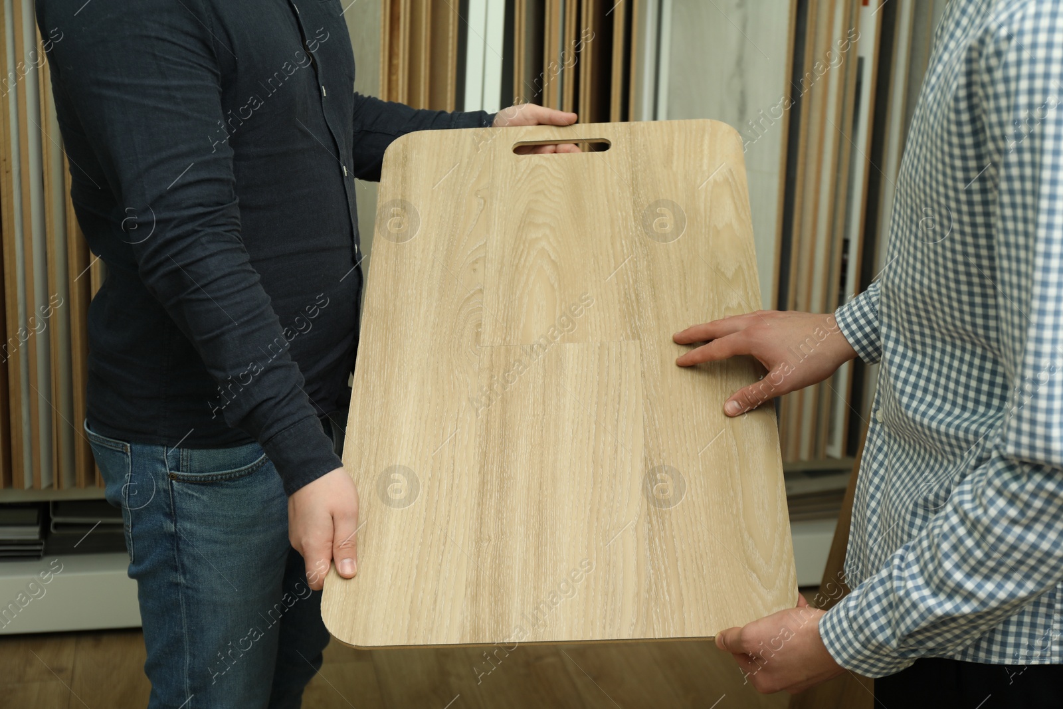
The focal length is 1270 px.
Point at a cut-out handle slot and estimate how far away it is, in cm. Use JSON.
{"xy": [563, 141], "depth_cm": 180.5}
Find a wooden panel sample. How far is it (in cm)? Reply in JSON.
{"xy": [556, 397], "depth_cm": 161.0}
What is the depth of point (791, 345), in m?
1.602
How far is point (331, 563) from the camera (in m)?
1.511
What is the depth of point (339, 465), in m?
1.578
